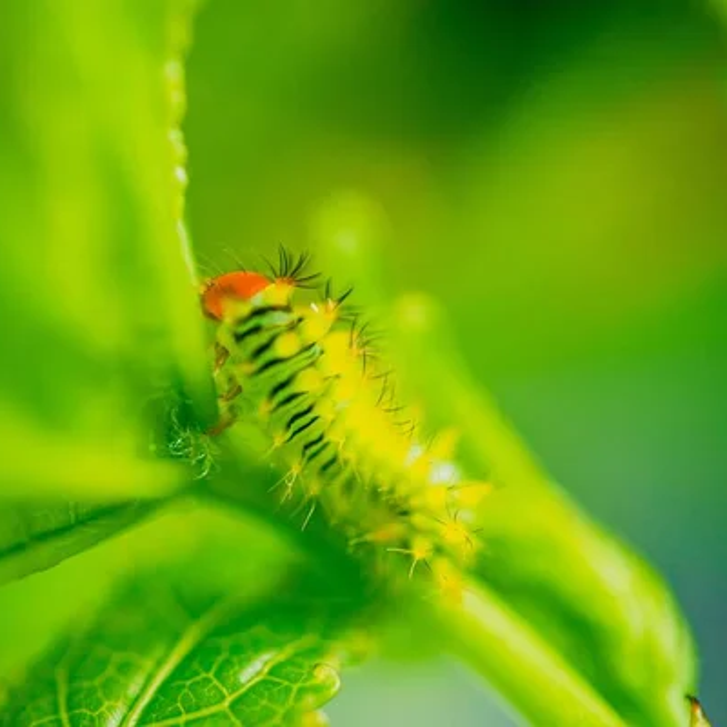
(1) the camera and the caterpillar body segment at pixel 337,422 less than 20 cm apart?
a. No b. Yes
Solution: b
